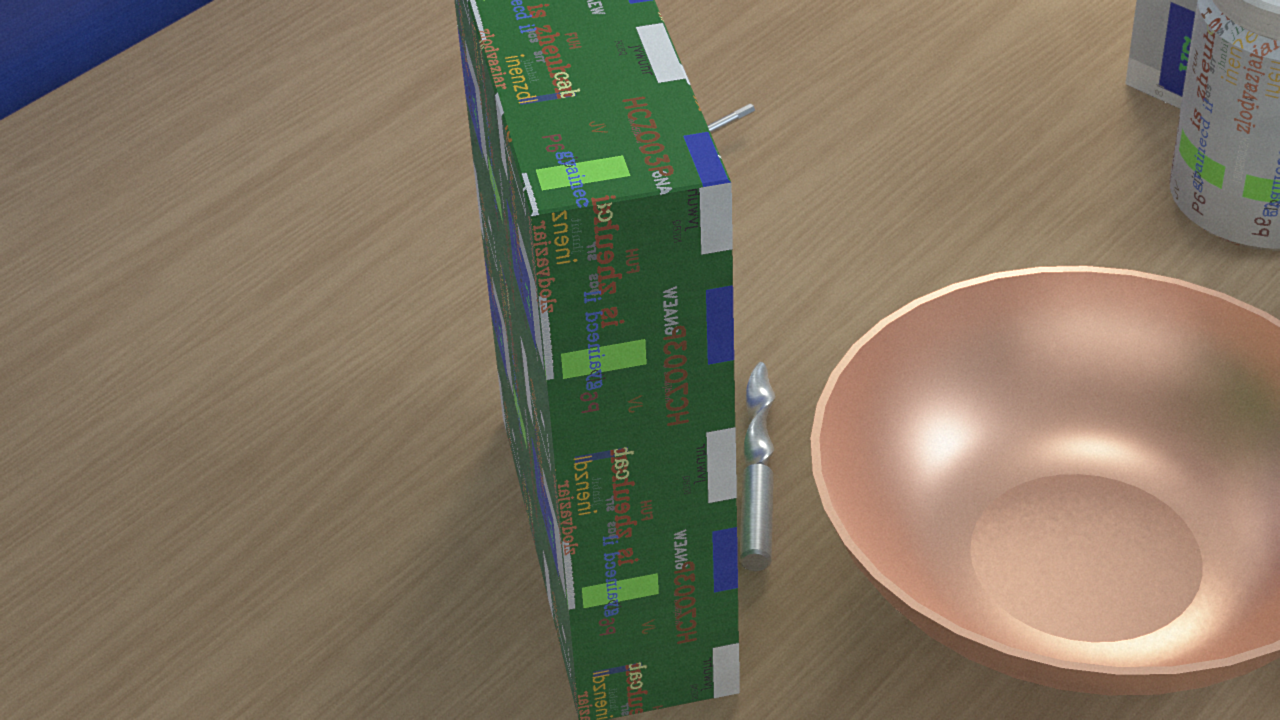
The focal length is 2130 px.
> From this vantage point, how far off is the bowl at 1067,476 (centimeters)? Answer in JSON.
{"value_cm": 78.2}
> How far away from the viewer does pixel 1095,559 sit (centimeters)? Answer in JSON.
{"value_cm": 75.1}
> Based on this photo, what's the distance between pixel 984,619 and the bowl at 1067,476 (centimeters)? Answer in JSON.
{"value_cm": 7.9}
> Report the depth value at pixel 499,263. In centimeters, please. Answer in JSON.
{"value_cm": 70.3}
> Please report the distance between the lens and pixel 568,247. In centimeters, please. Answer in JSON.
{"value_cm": 57.6}
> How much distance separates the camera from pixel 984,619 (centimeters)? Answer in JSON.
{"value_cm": 73.1}
